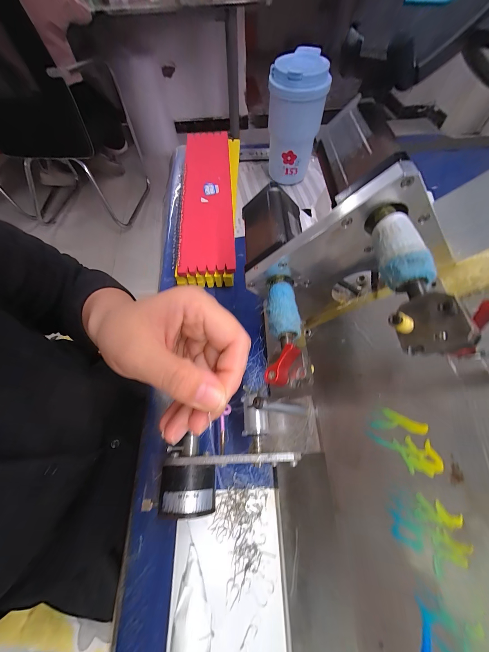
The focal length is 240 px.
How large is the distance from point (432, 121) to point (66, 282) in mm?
383

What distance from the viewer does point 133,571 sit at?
21.5cm

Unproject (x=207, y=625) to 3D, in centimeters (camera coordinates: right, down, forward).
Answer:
(-1.5, 12.0, 9.7)

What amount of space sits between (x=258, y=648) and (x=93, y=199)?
5.246 feet

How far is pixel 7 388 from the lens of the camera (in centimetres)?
19.2

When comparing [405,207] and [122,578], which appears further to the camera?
[122,578]

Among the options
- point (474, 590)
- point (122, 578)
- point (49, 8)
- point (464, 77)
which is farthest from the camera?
point (49, 8)

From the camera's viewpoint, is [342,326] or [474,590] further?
[342,326]

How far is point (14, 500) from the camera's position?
0.606ft

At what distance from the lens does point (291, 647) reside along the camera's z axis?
184mm

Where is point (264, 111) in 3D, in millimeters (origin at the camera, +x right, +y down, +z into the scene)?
(142, -1505, 1701)

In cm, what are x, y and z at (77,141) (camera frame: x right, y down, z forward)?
(-67.7, -74.9, 98.5)

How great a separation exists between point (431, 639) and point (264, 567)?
143mm

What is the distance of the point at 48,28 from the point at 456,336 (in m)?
1.640

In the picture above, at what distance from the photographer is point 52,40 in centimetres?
95.4

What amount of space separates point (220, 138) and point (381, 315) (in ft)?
1.555

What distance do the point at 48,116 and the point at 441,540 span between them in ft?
4.859

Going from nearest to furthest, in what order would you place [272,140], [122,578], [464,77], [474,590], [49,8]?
[474,590] < [464,77] < [122,578] < [272,140] < [49,8]

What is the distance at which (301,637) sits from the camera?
0.181 m

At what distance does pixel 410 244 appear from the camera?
0.117 metres

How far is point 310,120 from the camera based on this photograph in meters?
0.353

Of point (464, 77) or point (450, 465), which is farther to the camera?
point (464, 77)

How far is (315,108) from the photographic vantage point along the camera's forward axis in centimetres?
34.3
